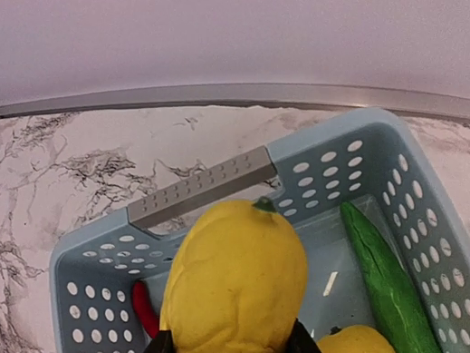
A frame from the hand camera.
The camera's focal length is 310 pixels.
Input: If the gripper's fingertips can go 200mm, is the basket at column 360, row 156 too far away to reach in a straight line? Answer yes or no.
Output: No
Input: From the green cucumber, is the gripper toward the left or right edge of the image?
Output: left
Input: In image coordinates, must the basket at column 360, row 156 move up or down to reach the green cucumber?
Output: down
